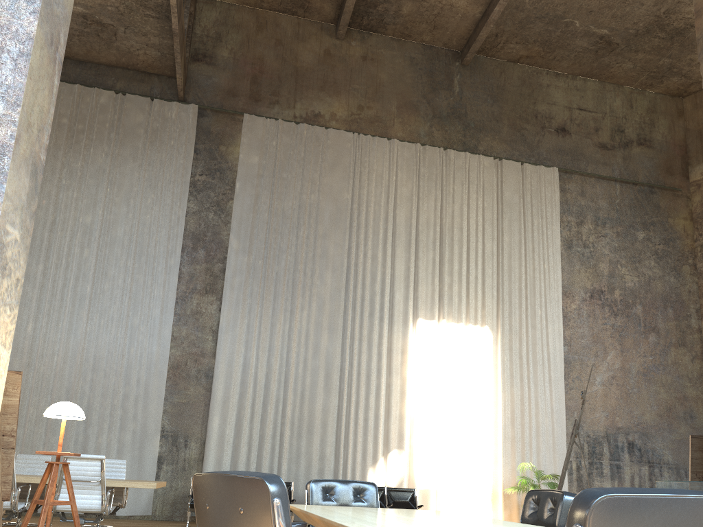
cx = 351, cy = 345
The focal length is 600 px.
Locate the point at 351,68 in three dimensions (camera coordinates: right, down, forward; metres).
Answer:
(-0.01, -6.58, 14.34)

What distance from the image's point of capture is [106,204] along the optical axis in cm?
1222

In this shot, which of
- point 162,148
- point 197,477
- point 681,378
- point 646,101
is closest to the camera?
point 197,477

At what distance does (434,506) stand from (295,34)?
36.7 ft

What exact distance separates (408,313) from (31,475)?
7.97 meters

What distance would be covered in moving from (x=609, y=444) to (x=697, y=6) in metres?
9.47

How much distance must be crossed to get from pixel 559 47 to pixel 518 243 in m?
5.12

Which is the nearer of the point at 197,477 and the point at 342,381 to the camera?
the point at 197,477

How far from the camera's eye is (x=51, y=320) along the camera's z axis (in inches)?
453

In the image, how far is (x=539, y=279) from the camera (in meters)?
14.1

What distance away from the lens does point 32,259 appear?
1164cm

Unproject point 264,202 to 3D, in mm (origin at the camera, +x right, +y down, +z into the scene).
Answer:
(-1862, -3052, 12937)

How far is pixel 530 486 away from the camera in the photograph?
1214 centimetres

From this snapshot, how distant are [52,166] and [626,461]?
13.9 metres

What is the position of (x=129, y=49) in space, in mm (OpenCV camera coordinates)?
(-4588, -6103, 12464)

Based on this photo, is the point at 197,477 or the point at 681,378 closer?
the point at 197,477

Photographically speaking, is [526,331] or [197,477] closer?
[197,477]

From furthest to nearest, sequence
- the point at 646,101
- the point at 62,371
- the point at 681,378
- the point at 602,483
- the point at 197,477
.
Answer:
the point at 646,101 → the point at 681,378 → the point at 602,483 → the point at 62,371 → the point at 197,477

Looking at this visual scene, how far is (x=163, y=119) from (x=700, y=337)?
13.6 m

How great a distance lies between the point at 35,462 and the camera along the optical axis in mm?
8025

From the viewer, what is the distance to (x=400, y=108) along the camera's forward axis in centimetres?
1441

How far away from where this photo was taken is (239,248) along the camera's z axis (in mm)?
12634

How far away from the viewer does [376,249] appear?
43.7 feet
